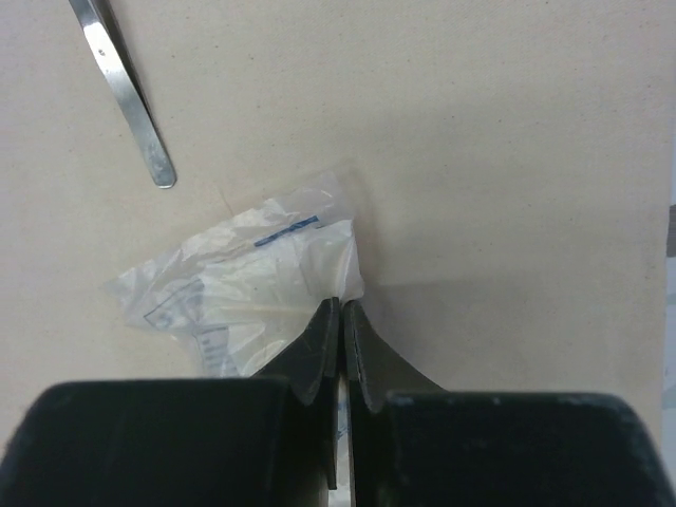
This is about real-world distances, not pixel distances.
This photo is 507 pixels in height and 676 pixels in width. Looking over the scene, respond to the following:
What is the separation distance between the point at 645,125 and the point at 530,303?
63mm

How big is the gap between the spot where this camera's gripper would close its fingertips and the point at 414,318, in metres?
0.026

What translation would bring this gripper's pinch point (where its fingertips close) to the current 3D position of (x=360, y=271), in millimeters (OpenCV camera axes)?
(7, -14, 1)

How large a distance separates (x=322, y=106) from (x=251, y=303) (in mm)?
76

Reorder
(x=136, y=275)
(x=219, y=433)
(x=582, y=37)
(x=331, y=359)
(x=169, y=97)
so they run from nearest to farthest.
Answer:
1. (x=219, y=433)
2. (x=331, y=359)
3. (x=582, y=37)
4. (x=169, y=97)
5. (x=136, y=275)

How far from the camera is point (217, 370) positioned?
171 millimetres

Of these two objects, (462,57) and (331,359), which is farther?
(462,57)

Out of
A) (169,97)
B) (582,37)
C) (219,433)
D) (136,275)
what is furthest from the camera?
(136,275)

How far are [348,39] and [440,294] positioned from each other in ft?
0.294

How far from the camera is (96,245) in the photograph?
173mm

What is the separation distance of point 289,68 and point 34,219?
13.1 centimetres

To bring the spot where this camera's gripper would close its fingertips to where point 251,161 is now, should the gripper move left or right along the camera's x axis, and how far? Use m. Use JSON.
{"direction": "left", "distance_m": 0.033}

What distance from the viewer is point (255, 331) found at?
0.161 metres

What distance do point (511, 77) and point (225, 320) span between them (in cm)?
13.1

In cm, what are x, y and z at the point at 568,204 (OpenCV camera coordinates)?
(7.0, -1.8, 12.9)

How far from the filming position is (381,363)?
8.8cm

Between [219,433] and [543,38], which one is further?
[543,38]

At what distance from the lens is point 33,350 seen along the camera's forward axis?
0.196 meters

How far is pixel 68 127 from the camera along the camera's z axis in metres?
0.163

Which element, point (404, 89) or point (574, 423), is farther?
point (404, 89)

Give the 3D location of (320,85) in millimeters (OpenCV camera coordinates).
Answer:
(-9, -58, 137)

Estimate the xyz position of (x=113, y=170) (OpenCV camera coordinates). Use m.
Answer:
(-0.092, -0.035, 0.163)

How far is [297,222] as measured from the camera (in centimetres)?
14.9

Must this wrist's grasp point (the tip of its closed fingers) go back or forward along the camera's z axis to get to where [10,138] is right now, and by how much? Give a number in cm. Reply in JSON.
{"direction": "forward", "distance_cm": 2.1}

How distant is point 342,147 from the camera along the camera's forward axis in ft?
0.461

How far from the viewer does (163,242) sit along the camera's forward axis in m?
0.166

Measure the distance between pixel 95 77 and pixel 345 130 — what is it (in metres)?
0.099
